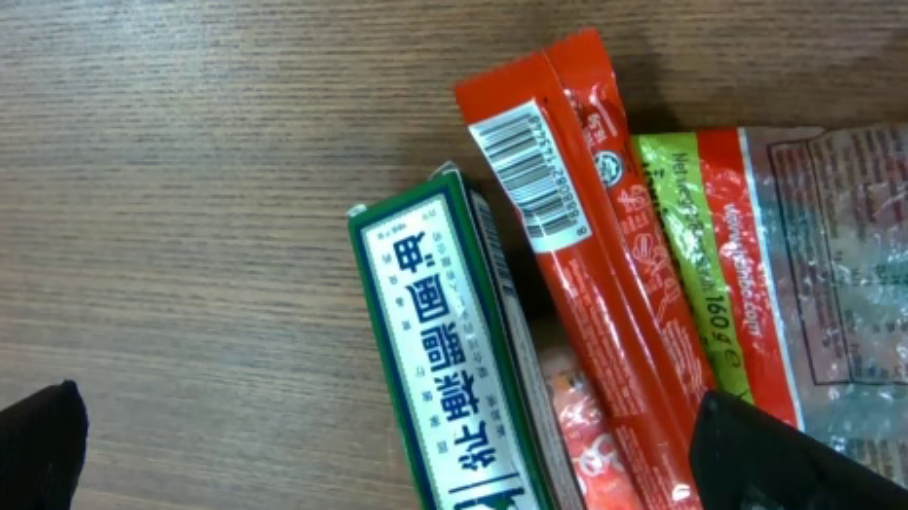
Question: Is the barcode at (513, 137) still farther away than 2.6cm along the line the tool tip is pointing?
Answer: Yes.

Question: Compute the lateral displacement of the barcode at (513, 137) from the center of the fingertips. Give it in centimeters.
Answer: Right: 2.8cm.

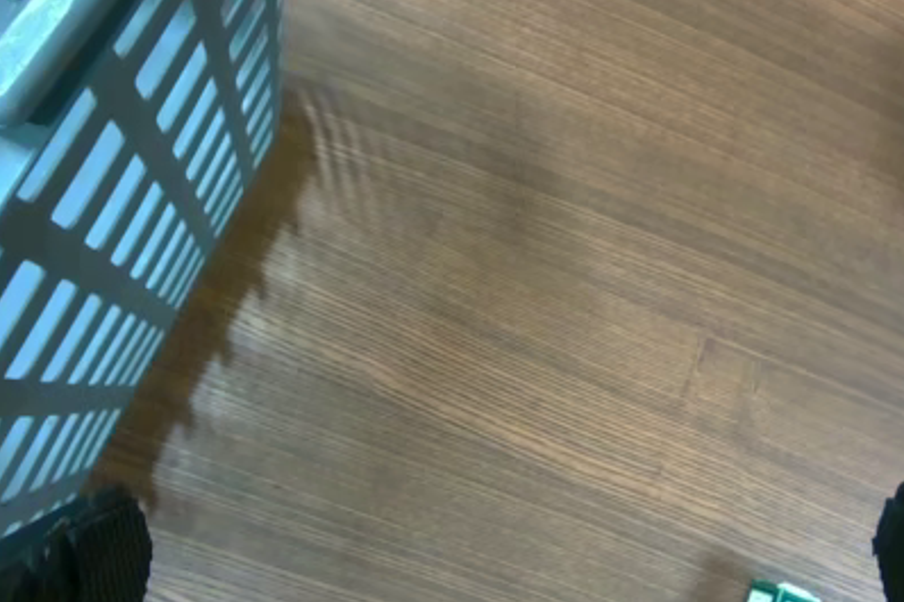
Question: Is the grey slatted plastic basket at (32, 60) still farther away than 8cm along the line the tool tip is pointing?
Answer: No.

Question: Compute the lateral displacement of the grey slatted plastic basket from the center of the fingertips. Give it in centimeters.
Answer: Left: 7.5cm.

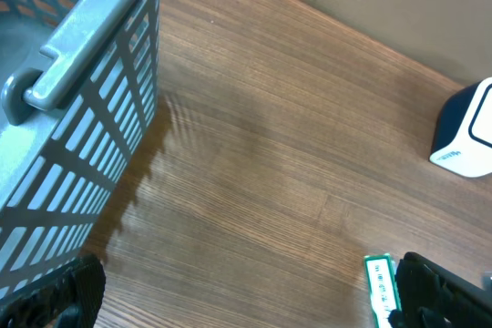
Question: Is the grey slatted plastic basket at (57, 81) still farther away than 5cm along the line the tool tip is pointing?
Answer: No.

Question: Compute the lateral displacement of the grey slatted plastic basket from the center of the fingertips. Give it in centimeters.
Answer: Left: 6.9cm.

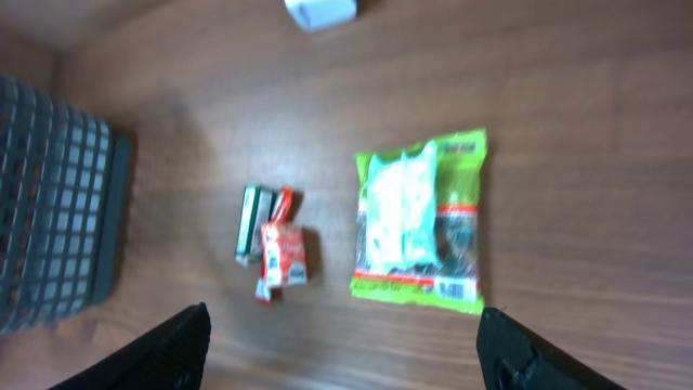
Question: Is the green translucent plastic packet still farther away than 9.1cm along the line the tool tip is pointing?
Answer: Yes.

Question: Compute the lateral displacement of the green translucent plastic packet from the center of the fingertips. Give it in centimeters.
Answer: Right: 9.4cm.

